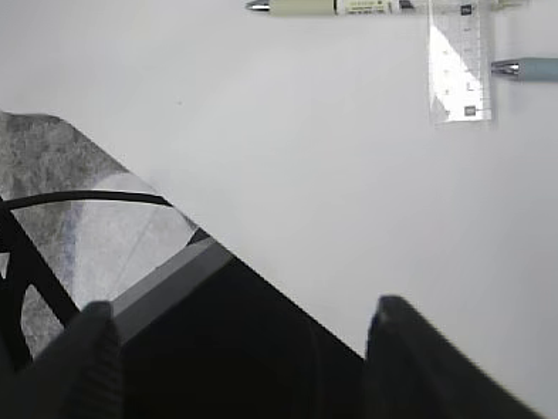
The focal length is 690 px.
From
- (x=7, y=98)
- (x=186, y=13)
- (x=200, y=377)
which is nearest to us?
(x=186, y=13)

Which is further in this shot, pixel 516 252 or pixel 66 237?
pixel 66 237

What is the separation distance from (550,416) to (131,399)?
364mm

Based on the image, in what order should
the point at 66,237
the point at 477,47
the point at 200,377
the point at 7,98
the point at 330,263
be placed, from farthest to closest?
the point at 66,237, the point at 200,377, the point at 7,98, the point at 330,263, the point at 477,47

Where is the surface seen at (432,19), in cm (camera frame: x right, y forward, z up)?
(7.8, 35.6, 9.7)

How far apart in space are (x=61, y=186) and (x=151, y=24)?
1044 millimetres

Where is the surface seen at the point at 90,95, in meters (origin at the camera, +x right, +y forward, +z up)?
(-0.123, 0.446, 0.074)

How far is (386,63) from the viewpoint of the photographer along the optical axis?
1.227 ft

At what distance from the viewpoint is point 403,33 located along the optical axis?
37.1 cm

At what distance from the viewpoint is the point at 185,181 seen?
42.0cm

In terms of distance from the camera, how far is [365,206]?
0.379 m

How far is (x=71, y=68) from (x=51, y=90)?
0.021m

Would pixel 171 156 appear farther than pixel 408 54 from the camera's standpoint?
Yes

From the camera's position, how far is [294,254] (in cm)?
39.4

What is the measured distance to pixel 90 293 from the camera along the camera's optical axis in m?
1.371

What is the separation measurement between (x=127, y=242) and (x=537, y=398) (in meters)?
1.075

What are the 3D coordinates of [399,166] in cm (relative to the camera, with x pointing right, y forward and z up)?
(6.4, 37.2, 2.3)

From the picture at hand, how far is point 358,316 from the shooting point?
381 mm

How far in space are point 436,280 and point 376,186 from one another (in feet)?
0.187

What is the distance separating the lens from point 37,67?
1.518ft

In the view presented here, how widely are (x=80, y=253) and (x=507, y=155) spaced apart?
1.155m

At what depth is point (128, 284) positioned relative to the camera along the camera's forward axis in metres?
1.332

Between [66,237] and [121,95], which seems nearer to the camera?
[121,95]
